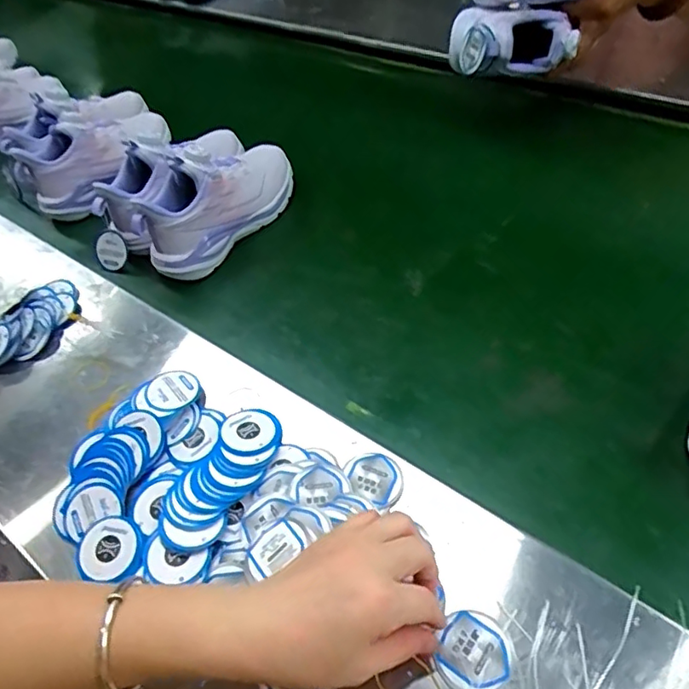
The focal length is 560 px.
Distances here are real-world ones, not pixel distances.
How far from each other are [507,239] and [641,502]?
0.30m

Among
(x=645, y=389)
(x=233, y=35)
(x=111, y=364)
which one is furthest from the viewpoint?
(x=233, y=35)

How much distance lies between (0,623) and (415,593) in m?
0.23

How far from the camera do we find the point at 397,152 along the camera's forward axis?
0.66m

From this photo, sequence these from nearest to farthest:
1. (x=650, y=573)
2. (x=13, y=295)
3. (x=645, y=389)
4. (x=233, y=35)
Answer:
(x=650, y=573) → (x=645, y=389) → (x=13, y=295) → (x=233, y=35)

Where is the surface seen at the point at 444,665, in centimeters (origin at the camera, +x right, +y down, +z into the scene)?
(6.2, 20.2, 35.6)

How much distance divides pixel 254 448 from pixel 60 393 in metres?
0.21

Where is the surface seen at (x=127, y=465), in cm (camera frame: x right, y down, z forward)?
(-18.0, 10.0, 45.5)

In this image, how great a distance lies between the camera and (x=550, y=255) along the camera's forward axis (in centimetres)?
60.5

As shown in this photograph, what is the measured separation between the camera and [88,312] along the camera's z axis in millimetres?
582

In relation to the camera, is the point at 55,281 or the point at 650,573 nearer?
the point at 650,573

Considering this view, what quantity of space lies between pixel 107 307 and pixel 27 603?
0.34 meters

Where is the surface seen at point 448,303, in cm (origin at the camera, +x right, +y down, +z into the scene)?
(10.3, -4.1, 56.4)

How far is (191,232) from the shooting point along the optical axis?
59.4cm

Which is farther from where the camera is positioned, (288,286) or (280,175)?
(280,175)

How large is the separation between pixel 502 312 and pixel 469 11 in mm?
347

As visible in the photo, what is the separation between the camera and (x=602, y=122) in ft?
2.46

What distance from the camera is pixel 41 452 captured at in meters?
0.48

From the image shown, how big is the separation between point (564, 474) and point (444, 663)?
0.18 m

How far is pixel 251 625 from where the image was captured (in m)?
0.29

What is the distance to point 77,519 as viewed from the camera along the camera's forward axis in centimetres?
43.1

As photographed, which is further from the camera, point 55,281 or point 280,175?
point 280,175

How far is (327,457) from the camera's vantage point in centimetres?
45.1
